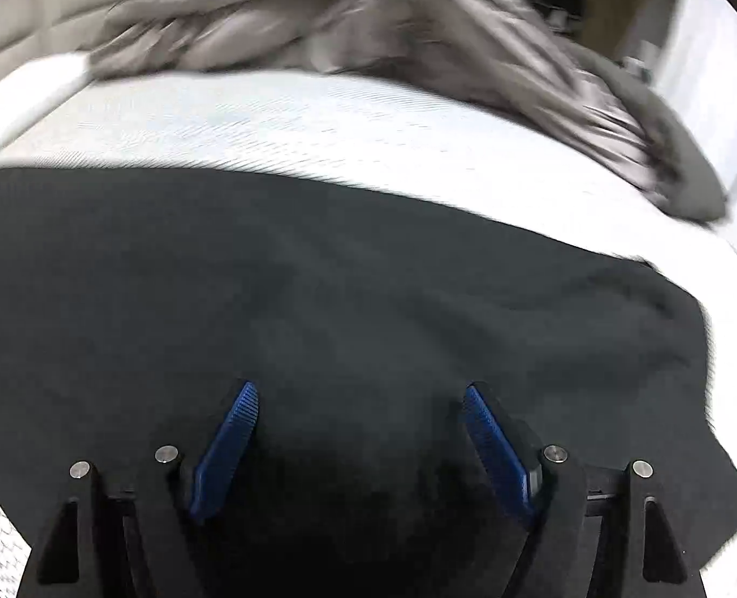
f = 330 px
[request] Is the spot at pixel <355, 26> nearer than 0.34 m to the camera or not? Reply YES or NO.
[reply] NO
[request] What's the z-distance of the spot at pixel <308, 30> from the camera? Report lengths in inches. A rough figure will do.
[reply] About 18 in from the camera.
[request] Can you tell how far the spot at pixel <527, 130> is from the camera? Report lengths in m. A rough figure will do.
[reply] 0.48 m.
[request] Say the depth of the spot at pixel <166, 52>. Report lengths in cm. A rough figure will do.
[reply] About 45 cm from the camera.
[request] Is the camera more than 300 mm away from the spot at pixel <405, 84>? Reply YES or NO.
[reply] YES
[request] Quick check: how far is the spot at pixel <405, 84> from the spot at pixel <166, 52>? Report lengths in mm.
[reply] About 508 mm.
